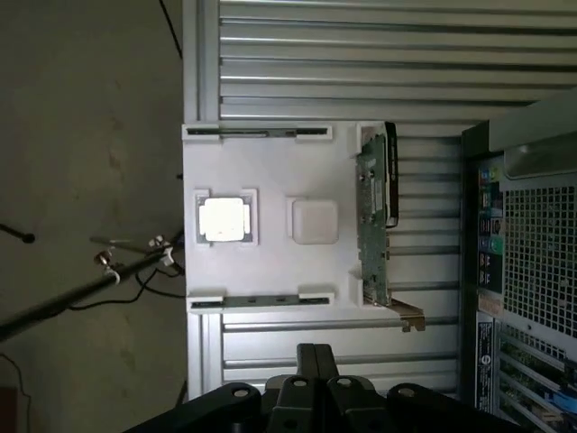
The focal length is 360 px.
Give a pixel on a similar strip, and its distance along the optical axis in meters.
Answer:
[256, 133], 0.352 meters

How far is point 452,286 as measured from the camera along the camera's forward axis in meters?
0.390

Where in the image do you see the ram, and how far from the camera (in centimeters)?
(262,300), 35.9 centimeters

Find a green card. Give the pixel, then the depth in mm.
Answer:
(371,225), 327 mm

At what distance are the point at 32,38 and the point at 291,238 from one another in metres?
1.367

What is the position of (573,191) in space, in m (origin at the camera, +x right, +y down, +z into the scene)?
(0.209, -0.021, 0.256)

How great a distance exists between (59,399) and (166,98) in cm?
110.9

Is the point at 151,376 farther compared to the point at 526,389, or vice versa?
the point at 151,376

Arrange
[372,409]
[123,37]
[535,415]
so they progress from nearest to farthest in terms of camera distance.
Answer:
[372,409] < [535,415] < [123,37]

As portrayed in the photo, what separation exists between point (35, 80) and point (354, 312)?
4.497 ft

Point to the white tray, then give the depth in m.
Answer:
(270, 171), 0.366 m

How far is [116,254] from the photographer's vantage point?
122.0 cm

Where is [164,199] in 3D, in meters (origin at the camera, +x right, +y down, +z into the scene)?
(-0.423, -0.071, 1.215)

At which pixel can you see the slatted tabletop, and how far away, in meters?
(343, 54), 0.377 meters

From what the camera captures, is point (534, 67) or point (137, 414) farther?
point (137, 414)

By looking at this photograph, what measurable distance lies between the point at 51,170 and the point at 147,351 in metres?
0.706

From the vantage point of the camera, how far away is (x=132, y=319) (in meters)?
1.228

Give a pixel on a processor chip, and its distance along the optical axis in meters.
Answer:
(225, 220), 0.352 meters

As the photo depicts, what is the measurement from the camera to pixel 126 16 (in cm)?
119.9

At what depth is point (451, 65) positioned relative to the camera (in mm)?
383

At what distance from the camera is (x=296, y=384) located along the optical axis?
10.9 cm

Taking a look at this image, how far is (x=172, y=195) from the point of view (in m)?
1.214

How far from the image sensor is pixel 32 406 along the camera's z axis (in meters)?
1.226
